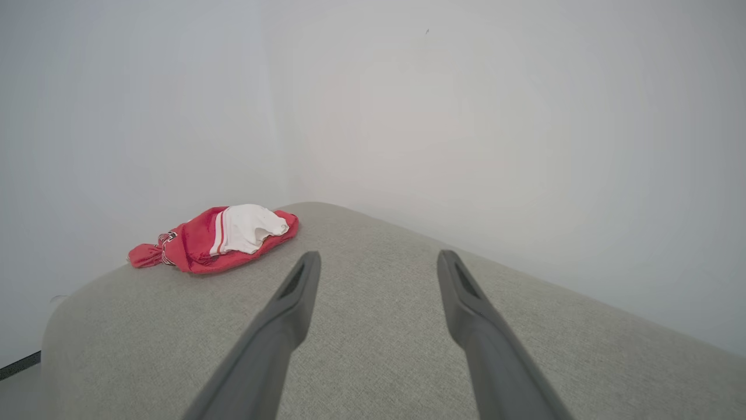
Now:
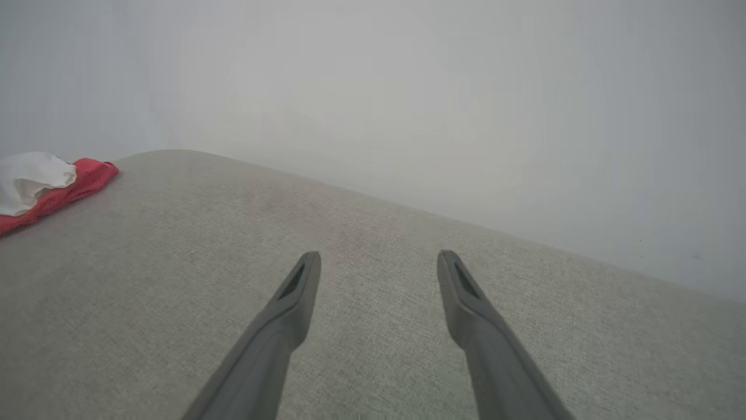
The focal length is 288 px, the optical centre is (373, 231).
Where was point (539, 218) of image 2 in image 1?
[659, 296]
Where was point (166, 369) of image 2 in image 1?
[421, 387]
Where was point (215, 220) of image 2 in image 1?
[398, 274]
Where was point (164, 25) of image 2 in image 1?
[322, 107]
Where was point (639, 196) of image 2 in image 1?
out of view
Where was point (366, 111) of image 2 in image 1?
[493, 188]
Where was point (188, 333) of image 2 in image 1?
[424, 363]
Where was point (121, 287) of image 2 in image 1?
[357, 321]
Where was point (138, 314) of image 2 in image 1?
[380, 343]
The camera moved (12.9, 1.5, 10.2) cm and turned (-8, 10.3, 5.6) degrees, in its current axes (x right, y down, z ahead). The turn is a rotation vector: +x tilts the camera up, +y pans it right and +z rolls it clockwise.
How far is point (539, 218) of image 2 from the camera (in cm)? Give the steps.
In image 1: (659, 296)
Lens distortion: too large to triangulate
Depth by eye ≈ 42.9 cm
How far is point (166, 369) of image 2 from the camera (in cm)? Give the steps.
In image 1: (421, 387)
Lens distortion: small
Corrected for the turn = (421, 387) rotated by (8, -10.3, -5.6) degrees = (379, 334)
Disparity in x = 379 − 166 = 213 px
Pixels from centre = 379 − 373 = 6 px
Depth = (focal length × move right − pixels from centre × move ahead) ÷ disparity = (288 × 12.9 − 6 × 10.2) ÷ 213 = (3715.2 − 61.2) ÷ 213 = 3654 ÷ 213 = 17.2 cm
